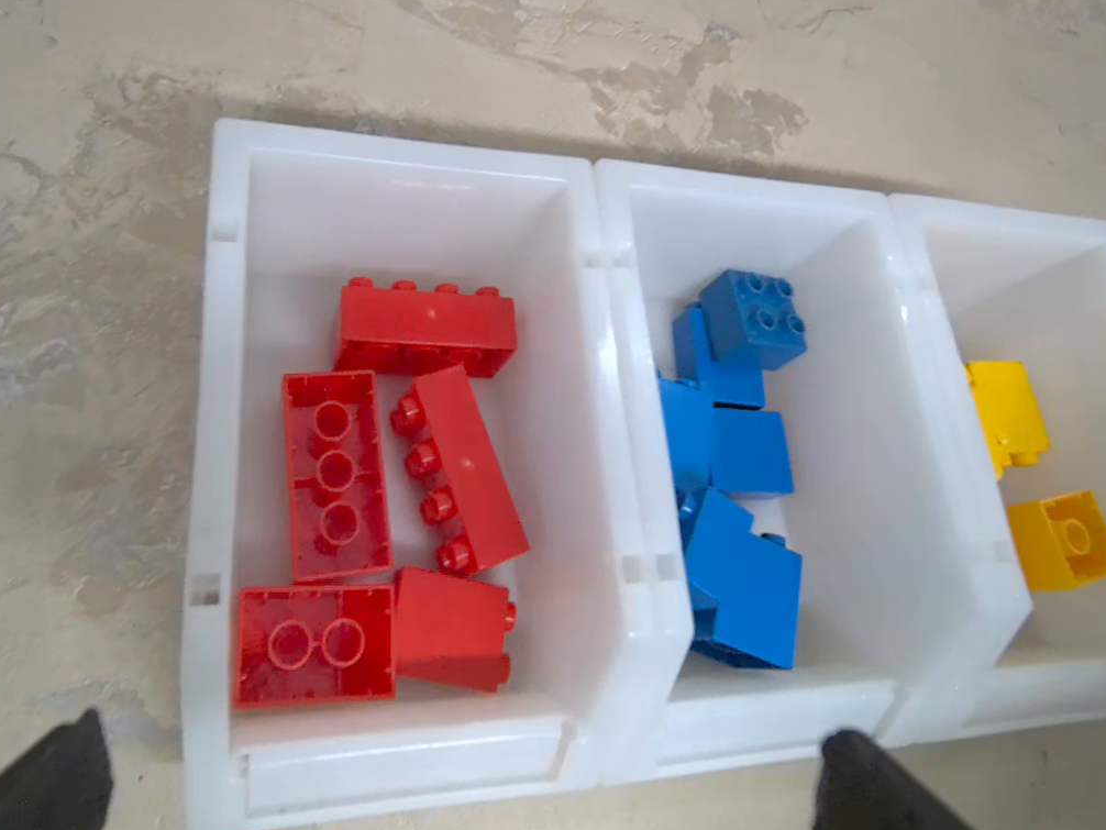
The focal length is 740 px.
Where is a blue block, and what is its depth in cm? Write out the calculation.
Location: (753, 322)
Edge pixels: (741, 272), (765, 369)
Span in pixels = sqrt((765 - 741)^2 + (369 - 272)^2) = 100 px
Actual span: about 3.8 cm
Distance from the camera = focal length * actual span / span in pixels = 740 * 3.8 / 100 = 28.1 cm
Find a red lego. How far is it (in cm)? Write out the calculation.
Location: (408, 331)
Edge pixels: (340, 323), (516, 335)
Span in pixels = sqrt((516 - 340)^2 + (335 - 323)^2) = 176 px
Actual span: about 6.2 cm
Distance from the camera = focal length * actual span / span in pixels = 740 * 6.2 / 176 = 26.1 cm
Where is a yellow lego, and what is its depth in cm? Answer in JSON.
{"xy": [1068, 551], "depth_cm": 29.4}
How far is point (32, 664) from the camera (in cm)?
22.4
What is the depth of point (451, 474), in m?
0.244
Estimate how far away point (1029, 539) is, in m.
0.297
